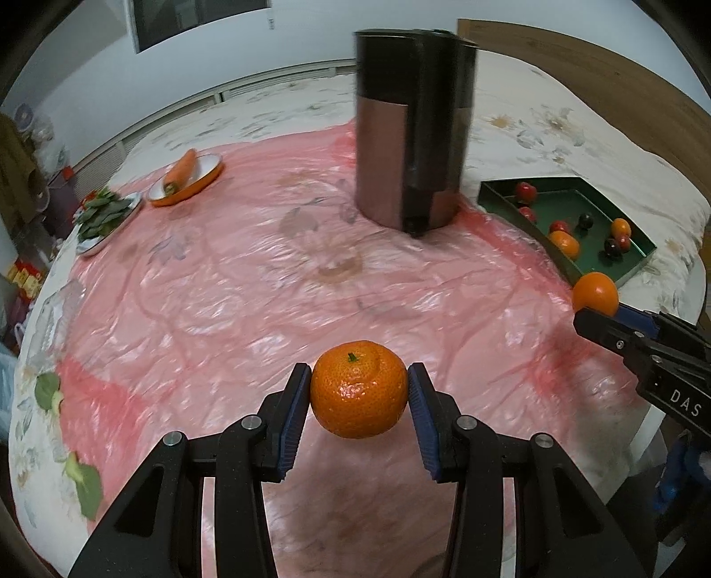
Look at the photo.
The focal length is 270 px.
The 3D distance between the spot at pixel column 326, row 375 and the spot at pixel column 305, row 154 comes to 42.6 centimetres.
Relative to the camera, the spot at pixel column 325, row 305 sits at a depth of 23.2 centimetres.
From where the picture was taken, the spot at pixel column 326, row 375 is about 10.4 centimetres away.
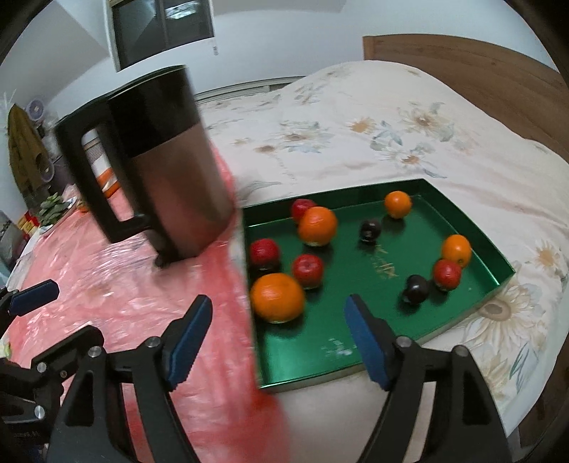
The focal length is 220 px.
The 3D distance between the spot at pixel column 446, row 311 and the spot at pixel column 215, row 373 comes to 22.1 centimetres.
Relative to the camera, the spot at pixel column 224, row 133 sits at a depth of 63.4 centimetres.
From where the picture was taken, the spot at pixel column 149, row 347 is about 6.6 centimetres away.
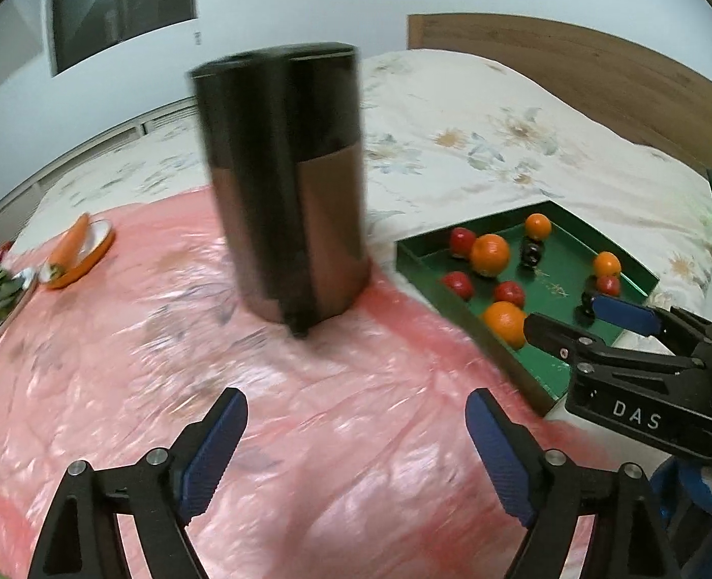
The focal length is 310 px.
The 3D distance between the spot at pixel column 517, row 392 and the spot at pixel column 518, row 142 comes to 61.5 centimetres.
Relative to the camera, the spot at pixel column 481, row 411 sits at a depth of 9.8 centimetres.
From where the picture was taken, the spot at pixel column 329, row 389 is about 21.7 centimetres away.
